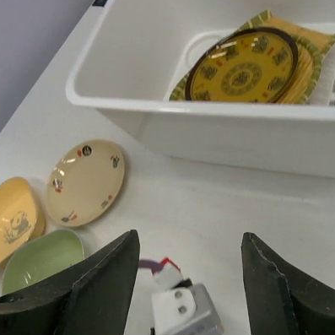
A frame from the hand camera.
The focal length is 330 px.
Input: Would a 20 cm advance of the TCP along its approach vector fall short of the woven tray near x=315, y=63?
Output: Yes
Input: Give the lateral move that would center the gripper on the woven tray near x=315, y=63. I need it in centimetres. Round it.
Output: Right by 13 cm
